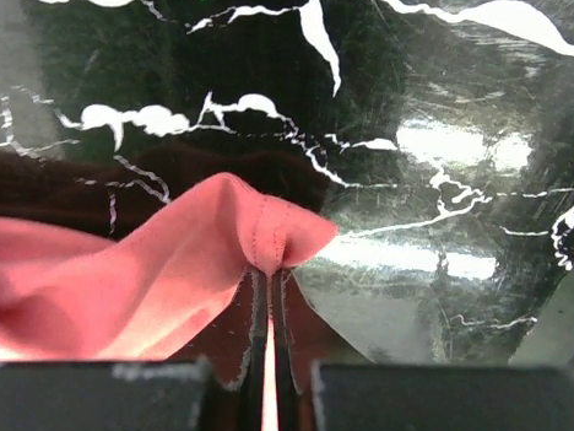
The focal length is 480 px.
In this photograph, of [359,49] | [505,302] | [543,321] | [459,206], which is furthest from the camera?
[543,321]

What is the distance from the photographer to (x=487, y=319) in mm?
159

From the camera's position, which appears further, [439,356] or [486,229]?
[439,356]

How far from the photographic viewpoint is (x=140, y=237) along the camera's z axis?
0.452 feet

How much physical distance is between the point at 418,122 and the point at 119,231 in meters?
0.094

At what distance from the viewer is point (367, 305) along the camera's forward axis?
0.159 m

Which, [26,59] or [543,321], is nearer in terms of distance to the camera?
[26,59]

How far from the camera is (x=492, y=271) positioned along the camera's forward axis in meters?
0.146

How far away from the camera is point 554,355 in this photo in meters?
0.193

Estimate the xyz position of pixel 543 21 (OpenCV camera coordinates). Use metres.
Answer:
(0.055, -0.041, 0.102)

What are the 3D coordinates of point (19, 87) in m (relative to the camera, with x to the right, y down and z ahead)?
(-0.070, -0.033, 0.122)

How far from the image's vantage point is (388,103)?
0.117 meters

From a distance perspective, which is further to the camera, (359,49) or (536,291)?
(536,291)

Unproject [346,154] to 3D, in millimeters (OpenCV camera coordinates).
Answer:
(15, -16, 126)

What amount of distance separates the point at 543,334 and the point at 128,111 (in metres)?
0.170

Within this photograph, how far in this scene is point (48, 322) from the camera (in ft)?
0.483

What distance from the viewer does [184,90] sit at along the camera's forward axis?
0.390 feet

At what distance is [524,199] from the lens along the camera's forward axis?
0.425 feet

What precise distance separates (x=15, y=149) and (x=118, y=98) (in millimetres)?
38

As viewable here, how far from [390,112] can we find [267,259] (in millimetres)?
54

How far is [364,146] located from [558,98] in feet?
0.150

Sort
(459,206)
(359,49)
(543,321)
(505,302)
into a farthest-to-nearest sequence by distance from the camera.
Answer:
(543,321), (505,302), (459,206), (359,49)

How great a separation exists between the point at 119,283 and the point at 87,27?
2.81 inches
